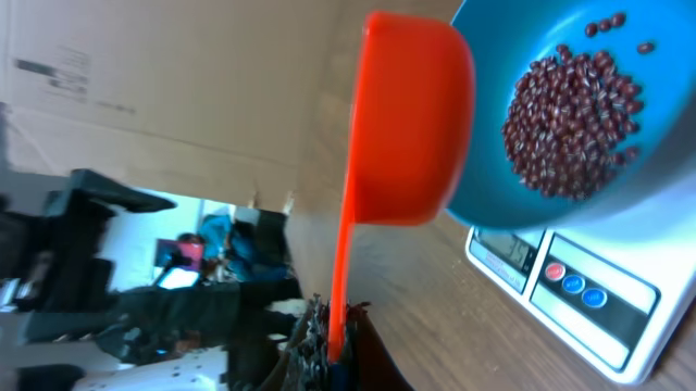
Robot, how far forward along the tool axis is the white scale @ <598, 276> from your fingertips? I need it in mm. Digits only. 97
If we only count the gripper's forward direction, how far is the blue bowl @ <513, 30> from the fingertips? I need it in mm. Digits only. 192
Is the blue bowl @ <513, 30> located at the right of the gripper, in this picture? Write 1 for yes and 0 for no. 1
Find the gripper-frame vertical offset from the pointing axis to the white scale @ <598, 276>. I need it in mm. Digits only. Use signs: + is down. 59
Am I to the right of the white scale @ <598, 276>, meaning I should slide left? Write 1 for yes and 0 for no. 0
